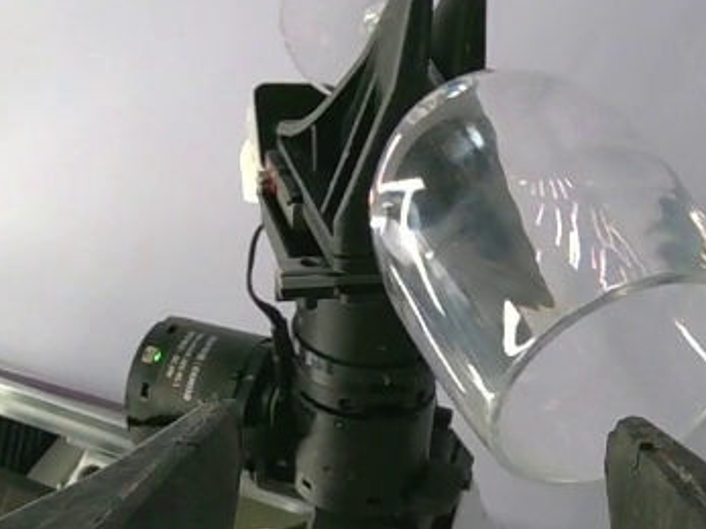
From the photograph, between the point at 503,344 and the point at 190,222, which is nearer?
the point at 503,344

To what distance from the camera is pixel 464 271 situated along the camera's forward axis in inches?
6.68

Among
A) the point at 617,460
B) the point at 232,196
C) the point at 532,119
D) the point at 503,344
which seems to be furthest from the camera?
the point at 232,196

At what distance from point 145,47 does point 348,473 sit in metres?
0.409

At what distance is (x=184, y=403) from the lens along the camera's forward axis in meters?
0.348

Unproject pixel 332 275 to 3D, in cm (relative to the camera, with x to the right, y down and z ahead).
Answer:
(-0.6, 0.4, 27.6)

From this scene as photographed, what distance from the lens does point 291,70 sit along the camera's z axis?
24.90 inches

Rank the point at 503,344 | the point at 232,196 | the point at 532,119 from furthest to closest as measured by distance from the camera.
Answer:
the point at 232,196 > the point at 532,119 > the point at 503,344

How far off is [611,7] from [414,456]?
1.248 ft

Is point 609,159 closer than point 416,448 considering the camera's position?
Yes

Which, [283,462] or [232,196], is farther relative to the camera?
[232,196]

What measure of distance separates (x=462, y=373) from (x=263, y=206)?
0.182m

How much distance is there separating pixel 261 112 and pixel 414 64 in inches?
5.85

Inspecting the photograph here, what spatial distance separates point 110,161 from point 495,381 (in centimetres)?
56.4

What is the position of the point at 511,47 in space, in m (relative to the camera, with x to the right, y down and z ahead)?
(0.110, -0.147, 0.606)

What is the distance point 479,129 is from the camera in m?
0.183

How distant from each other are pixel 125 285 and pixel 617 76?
1.326 ft

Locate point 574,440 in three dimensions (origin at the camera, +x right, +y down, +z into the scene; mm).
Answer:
(42, 34, 163)

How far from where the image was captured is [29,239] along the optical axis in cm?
70.9

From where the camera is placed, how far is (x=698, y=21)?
58.3 cm

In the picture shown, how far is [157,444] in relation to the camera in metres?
0.128

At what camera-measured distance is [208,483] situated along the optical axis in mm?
129

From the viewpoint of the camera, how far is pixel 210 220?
0.682 meters
